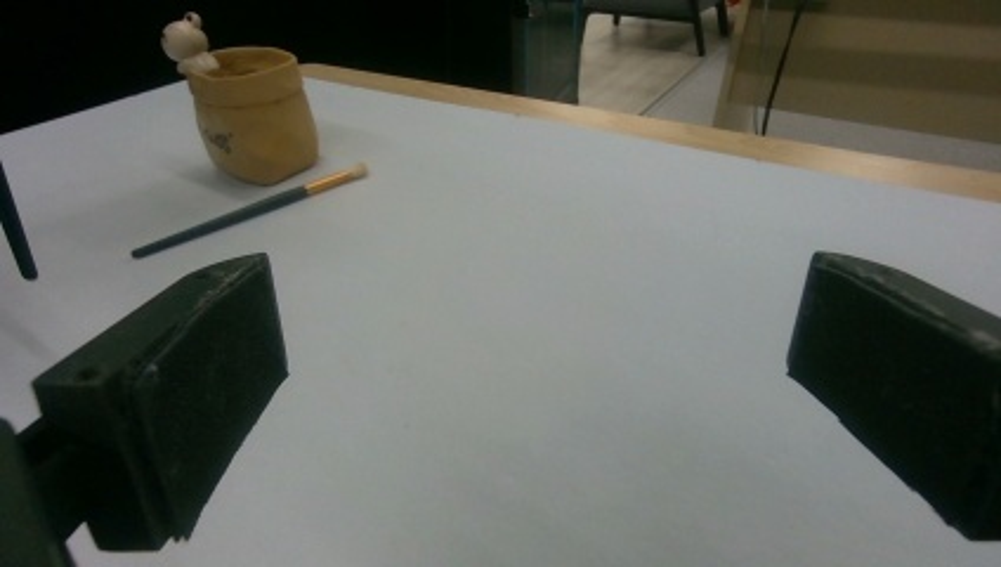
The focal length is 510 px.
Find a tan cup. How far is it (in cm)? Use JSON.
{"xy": [251, 105], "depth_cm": 33.4}
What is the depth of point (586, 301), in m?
0.258
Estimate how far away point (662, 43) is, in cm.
323.0
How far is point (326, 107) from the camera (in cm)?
49.4
